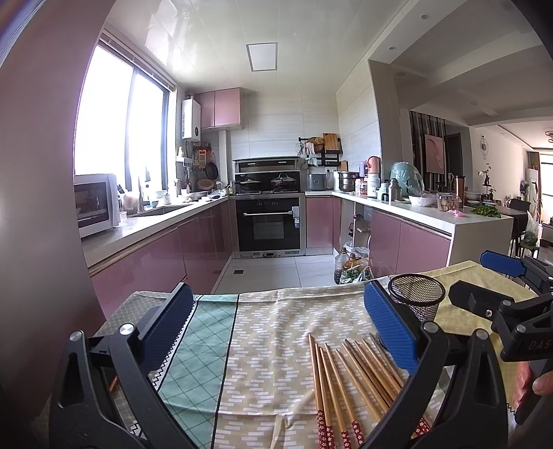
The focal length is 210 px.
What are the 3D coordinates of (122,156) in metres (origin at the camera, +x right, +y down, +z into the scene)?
(-1.318, -0.561, 1.378)

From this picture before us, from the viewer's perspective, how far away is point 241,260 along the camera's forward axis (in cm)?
257.6

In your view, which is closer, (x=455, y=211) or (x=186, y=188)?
(x=455, y=211)

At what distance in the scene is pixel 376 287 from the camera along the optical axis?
0.322 ft

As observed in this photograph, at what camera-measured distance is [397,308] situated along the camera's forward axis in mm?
80

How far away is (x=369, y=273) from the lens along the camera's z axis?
4.571 feet

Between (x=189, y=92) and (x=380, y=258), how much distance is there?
9.567ft

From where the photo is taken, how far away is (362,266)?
1.537 m

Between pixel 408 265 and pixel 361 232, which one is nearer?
pixel 408 265

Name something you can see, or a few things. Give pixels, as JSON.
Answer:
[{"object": "mesh cup", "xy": [416, 297]}]

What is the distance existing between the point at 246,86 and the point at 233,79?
26.4 centimetres

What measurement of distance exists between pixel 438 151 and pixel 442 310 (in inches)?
153.45

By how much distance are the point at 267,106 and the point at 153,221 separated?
2525 millimetres

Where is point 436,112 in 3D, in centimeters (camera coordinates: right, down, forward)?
(291.9, -204.3, 271.4)

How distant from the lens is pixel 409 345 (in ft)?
0.197

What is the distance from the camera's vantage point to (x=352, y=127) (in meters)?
2.358

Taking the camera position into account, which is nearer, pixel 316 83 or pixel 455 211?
pixel 455 211

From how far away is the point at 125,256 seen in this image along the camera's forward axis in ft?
2.072
